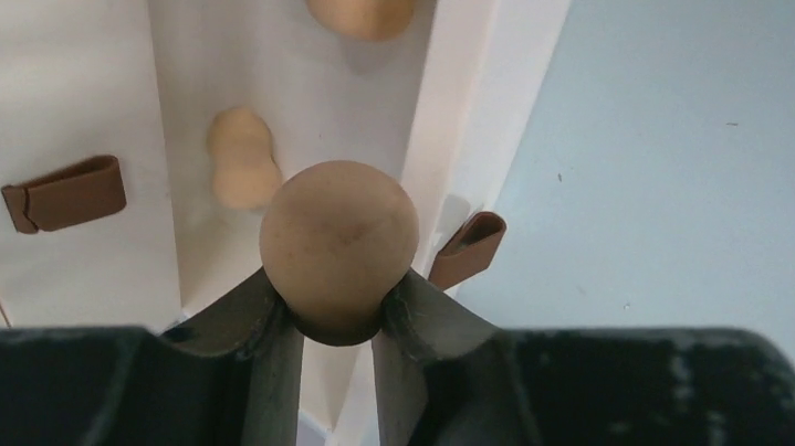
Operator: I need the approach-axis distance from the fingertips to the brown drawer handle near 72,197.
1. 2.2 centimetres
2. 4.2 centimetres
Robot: 1. 2.2 centimetres
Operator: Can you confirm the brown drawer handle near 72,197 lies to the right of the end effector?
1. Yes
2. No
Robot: 2. No
